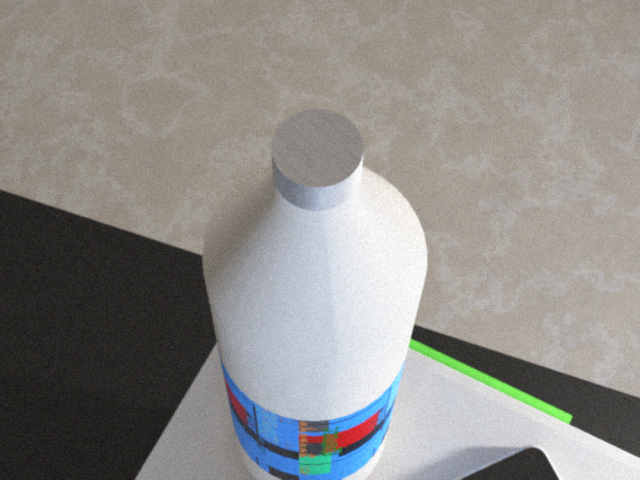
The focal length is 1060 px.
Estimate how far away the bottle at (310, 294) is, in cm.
40.5
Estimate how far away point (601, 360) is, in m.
1.73
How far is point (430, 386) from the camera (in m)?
0.63
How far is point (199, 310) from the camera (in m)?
1.02
